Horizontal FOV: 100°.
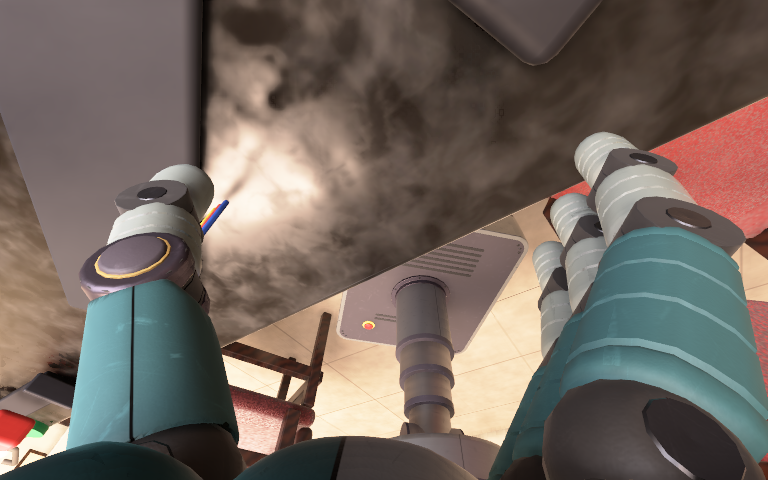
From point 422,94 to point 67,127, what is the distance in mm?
285

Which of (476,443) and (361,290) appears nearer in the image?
(476,443)

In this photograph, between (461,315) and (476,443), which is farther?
(461,315)

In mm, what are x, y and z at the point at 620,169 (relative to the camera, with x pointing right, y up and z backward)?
(101, 30, -138)

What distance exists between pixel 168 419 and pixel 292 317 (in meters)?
1.681

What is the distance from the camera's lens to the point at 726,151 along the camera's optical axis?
22.43 inches

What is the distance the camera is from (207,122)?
27.3cm

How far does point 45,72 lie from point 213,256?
7.84 inches

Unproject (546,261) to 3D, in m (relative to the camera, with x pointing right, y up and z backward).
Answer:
(0.104, -0.014, -0.207)

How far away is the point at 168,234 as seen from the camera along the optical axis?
0.436 feet

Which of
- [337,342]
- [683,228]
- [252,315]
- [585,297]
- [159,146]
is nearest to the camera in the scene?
[683,228]

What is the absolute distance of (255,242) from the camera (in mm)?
352

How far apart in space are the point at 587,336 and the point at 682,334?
0.052ft

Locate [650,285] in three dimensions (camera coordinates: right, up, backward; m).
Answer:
(0.062, -0.011, -0.075)

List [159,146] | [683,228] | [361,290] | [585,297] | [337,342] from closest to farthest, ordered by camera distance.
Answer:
[683,228] → [585,297] → [159,146] → [361,290] → [337,342]

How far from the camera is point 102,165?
281mm

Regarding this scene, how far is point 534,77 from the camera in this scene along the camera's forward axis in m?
0.245

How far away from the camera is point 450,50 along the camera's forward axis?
23.5 cm

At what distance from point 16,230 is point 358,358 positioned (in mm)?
1699

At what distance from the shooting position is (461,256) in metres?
1.014

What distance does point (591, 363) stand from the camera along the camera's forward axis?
0.065 metres

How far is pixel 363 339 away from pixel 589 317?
128.1 cm

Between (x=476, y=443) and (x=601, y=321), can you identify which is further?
(x=476, y=443)
